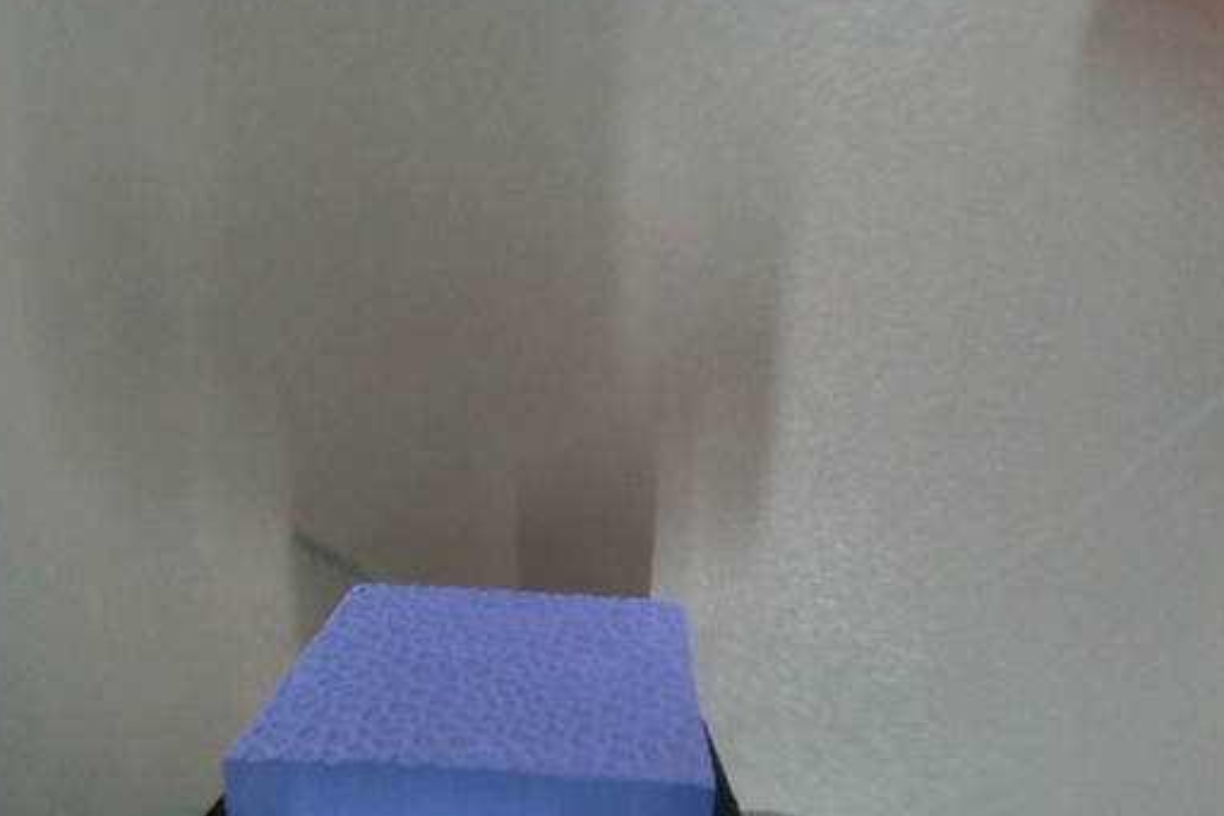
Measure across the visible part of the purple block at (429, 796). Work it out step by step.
Physical size ≈ 5.9 cm
Endpoints: (226, 796), (711, 796)
Size in pixels = 711 − 226 = 485 px
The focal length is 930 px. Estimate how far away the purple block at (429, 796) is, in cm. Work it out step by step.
Distance from the camera = focal length × physical size ÷ size in pixels = 930 × 5.9 ÷ 485 = 11.3 cm
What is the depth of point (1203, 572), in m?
0.180
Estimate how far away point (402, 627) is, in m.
0.147
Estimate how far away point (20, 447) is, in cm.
19.4
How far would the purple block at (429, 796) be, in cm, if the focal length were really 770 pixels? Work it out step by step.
Distance from the camera = focal length × physical size ÷ size in pixels = 770 × 5.9 ÷ 485 = 9.4 cm
